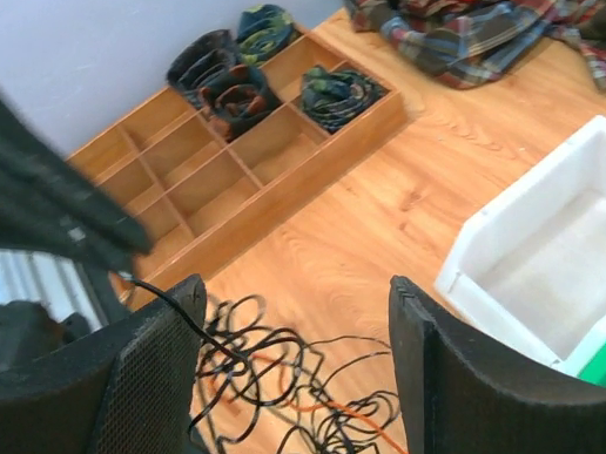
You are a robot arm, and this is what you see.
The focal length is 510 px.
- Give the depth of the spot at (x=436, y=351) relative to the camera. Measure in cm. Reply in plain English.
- I'd estimate 9.1 centimeters.
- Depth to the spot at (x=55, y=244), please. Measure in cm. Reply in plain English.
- 13.9 centimeters from the camera.
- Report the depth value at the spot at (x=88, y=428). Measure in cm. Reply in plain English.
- 7.4 centimeters or so.
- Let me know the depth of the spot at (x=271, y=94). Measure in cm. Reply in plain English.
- I'd say 56.2 centimeters.
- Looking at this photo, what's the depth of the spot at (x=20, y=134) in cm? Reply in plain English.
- Maybe 12.1 centimeters.
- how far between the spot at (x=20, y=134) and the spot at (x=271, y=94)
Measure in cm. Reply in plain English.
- My estimate is 45.9 centimeters.
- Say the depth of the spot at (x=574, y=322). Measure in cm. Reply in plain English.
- Looks like 38.0 centimeters.
